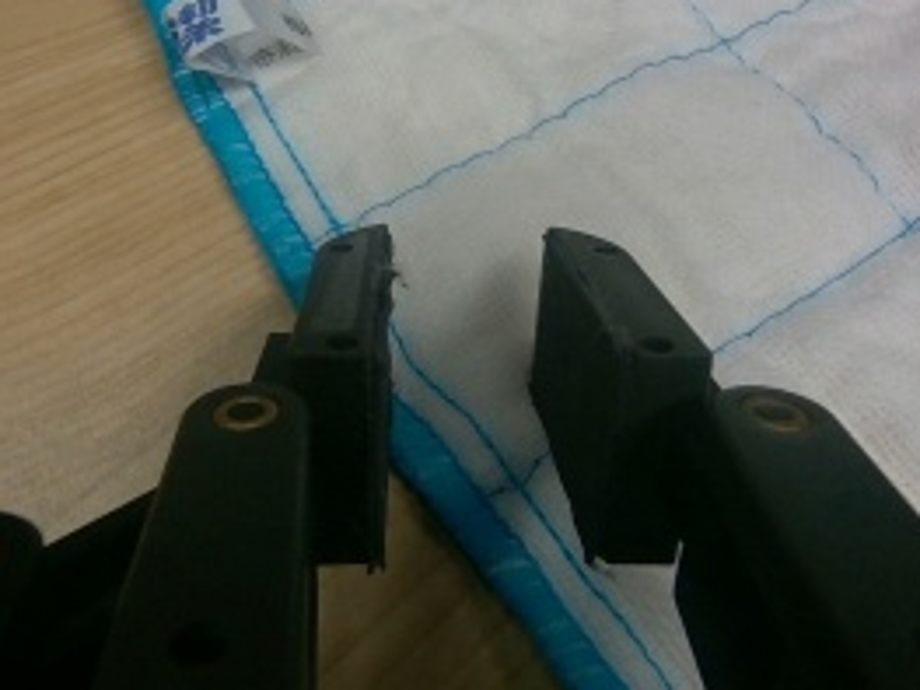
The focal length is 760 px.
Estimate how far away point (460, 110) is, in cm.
13.3
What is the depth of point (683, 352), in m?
0.069
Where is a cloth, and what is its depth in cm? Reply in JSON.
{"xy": [764, 64], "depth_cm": 13.9}
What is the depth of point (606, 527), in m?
0.073
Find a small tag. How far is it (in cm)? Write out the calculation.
Pixel: (239, 29)
Edge pixels: (179, 52), (290, 9)
Span in the image = √((290 - 179)² + (52 - 9)²) = 119 px
Physical span ≈ 2.2 cm
Depth = focal length × physical span / span in the image = 760 × 2.2 / 119 = 14.1 cm
